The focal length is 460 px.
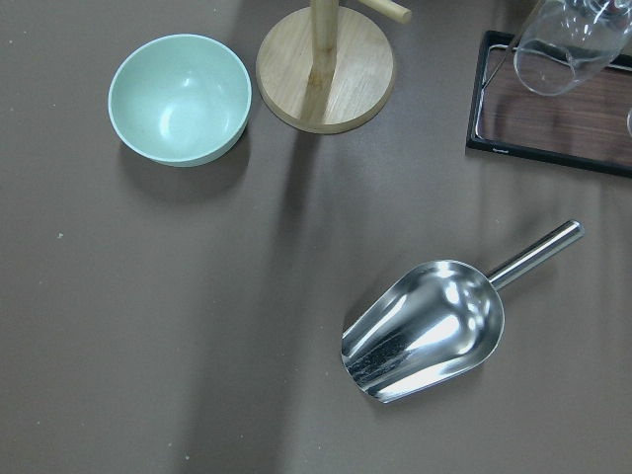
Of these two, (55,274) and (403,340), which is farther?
(55,274)

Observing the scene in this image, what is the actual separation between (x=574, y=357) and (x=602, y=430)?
65 mm

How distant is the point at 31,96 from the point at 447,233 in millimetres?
465

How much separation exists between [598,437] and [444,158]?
0.29m

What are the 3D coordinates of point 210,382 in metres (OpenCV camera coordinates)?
(-0.098, 0.136, 0.421)

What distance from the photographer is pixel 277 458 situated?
40.6 cm

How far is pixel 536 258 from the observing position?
39.4cm

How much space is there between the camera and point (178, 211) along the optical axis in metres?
0.46

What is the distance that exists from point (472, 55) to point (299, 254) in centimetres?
29.0

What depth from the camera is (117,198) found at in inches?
18.27

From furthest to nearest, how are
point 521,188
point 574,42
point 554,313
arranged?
point 521,188
point 554,313
point 574,42

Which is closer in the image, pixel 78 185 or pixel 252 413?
pixel 252 413

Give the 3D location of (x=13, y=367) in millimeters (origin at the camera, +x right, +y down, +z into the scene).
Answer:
(-284, 124, 425)

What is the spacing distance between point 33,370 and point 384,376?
0.33 m

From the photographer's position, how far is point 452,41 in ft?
1.66

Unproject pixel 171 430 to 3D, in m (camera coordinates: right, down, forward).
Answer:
(-0.132, 0.176, 0.412)

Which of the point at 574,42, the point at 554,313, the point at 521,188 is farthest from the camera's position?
the point at 521,188

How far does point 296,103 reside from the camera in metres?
0.48

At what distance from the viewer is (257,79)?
0.49 meters

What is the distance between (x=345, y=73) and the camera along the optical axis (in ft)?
1.59

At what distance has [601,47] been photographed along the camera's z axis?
387 mm

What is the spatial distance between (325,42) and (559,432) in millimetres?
417
